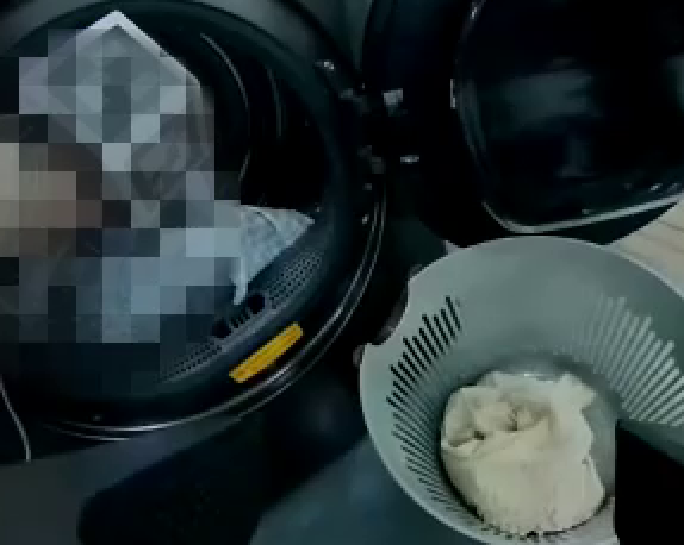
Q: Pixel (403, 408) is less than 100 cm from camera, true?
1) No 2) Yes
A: 2)
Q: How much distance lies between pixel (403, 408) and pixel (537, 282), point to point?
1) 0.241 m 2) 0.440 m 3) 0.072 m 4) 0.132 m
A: 1)
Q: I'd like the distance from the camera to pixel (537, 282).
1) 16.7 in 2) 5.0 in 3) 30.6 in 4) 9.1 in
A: 1)
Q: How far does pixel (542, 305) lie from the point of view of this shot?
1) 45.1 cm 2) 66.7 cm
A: 1)
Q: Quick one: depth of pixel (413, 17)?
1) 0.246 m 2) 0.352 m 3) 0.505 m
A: 1)
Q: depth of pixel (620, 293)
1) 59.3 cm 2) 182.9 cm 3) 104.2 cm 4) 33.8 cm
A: 4)
